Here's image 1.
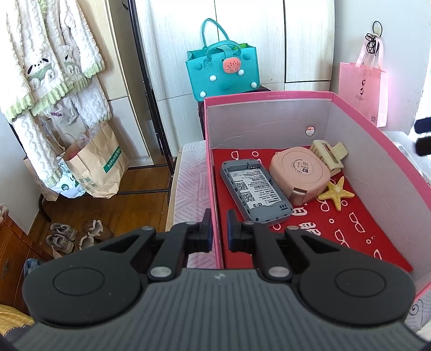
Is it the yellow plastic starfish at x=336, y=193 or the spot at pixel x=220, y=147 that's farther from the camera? The spot at pixel x=220, y=147.
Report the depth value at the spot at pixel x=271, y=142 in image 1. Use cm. 31.7 centimetres.
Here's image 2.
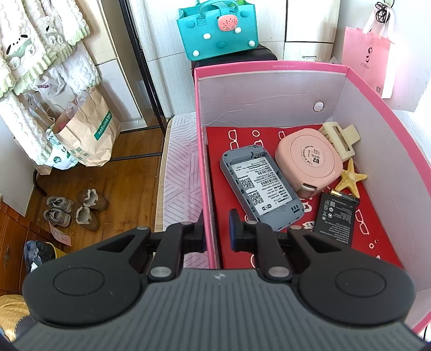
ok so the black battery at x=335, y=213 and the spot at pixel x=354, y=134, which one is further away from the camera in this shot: The spot at pixel x=354, y=134.
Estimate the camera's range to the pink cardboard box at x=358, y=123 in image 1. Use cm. 22.3 centimetres.
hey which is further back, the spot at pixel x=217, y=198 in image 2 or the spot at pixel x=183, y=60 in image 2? The spot at pixel x=183, y=60 in image 2.
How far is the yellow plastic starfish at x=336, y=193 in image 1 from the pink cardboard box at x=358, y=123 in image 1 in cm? 10.3 centimetres.
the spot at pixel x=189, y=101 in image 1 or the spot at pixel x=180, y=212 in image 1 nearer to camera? The spot at pixel x=180, y=212 in image 1.
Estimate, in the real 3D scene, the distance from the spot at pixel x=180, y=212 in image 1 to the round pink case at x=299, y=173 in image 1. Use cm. 15.6 centimetres.
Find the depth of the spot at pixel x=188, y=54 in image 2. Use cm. 69.9 centimetres.
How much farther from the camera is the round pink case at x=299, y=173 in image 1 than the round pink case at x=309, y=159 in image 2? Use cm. 3.3 centimetres.
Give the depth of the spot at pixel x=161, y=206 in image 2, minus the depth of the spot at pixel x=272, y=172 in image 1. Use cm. -3.3 centimetres.
